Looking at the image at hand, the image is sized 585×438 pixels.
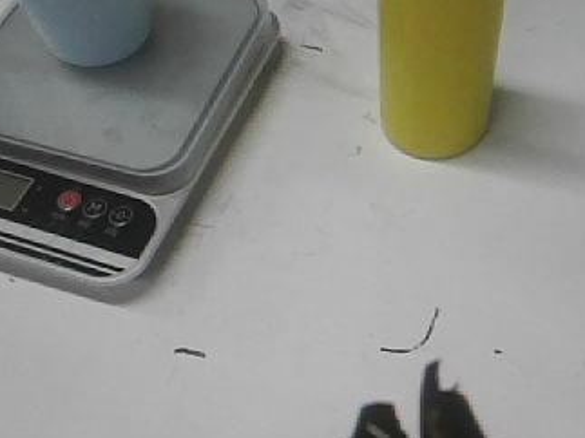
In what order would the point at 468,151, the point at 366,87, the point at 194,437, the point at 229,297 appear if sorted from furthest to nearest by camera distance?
the point at 366,87, the point at 468,151, the point at 229,297, the point at 194,437

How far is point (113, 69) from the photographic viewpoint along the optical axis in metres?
0.496

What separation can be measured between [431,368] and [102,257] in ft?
0.551

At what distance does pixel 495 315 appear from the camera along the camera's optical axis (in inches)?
17.06

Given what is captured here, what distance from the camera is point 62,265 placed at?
44.8cm

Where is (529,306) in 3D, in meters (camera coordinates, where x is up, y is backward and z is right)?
(-0.044, -0.434, 0.118)

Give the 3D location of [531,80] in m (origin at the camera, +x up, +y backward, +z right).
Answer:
(0.083, -0.521, 0.142)

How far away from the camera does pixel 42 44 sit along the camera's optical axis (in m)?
0.511

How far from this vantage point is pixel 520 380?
1.352ft

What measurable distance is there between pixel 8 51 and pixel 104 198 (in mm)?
109

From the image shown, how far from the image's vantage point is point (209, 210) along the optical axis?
18.99 inches

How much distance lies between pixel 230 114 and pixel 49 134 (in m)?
0.092

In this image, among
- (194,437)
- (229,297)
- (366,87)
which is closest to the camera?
(194,437)

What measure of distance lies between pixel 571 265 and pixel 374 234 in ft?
0.340

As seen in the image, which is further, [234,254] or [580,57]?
[580,57]

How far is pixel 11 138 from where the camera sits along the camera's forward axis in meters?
0.476

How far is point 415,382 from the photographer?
0.417 m

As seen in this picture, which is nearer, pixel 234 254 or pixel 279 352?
pixel 279 352

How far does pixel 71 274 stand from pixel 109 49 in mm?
122

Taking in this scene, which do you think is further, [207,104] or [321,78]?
[321,78]

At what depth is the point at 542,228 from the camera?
0.460 meters

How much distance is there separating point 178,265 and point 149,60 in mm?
116

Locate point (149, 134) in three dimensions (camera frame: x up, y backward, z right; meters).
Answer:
(0.043, -0.469, -0.072)
